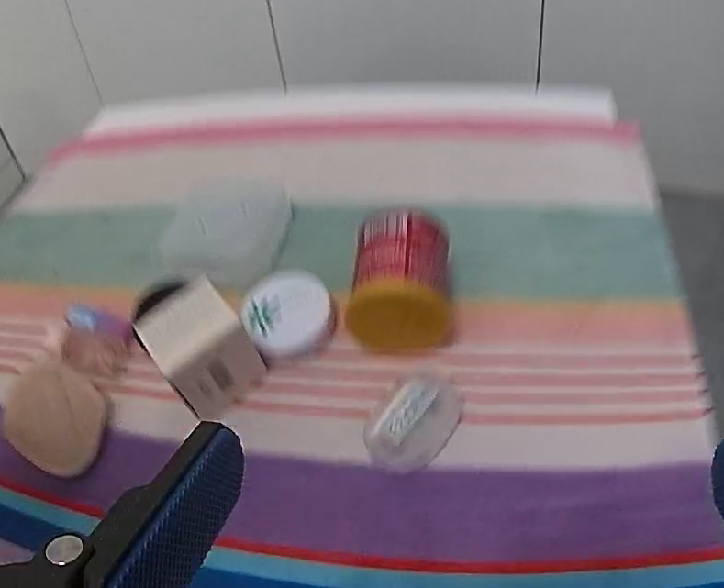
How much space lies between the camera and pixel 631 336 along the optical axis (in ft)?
0.947

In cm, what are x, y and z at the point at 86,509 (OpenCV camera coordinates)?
(-15.7, 11.7, 27.1)

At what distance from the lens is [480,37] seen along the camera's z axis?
0.839 m

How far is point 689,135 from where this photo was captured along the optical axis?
87.4 cm

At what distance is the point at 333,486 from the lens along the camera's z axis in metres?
0.264

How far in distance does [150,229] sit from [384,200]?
0.179 meters

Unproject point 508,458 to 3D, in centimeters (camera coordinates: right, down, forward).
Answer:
(6.9, 8.0, 25.8)

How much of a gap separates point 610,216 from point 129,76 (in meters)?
1.039

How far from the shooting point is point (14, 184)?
4.449 feet

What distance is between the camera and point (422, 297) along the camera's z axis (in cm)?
26.9

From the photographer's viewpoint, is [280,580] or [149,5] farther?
[149,5]

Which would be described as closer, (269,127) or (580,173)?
(580,173)

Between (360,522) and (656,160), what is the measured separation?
3.112 ft

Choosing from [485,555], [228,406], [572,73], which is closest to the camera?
[485,555]

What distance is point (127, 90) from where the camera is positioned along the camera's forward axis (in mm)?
1077

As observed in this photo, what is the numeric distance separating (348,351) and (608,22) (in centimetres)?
74.9

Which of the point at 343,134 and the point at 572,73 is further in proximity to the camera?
the point at 572,73

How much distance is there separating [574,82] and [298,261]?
0.719m

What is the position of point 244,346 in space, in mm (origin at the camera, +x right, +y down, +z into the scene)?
(-61, 27, 288)

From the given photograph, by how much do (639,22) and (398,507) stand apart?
0.831m

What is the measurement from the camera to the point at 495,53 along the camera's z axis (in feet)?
2.808

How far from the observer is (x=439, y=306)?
0.273 metres

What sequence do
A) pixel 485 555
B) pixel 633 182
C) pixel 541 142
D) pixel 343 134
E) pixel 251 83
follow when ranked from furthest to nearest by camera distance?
pixel 251 83 → pixel 343 134 → pixel 541 142 → pixel 633 182 → pixel 485 555
